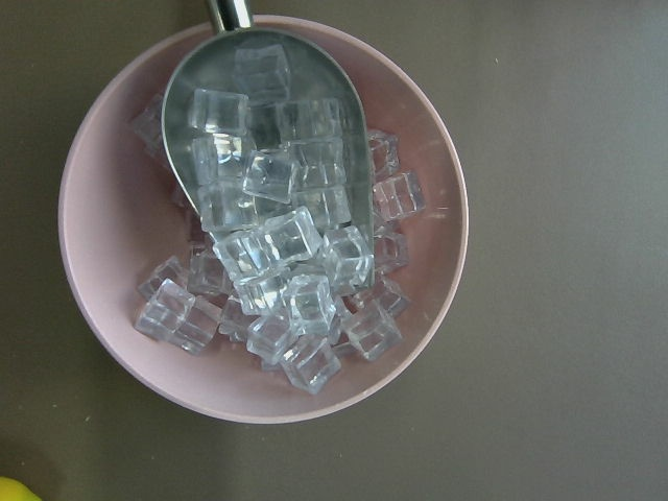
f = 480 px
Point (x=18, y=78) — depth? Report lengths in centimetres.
31.7 cm

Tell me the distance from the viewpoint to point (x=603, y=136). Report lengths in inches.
13.5 in

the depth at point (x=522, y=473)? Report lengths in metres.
0.355 m

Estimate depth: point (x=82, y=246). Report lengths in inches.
9.5 in

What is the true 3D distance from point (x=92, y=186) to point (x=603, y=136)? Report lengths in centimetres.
33.4 cm

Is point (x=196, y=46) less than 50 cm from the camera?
yes

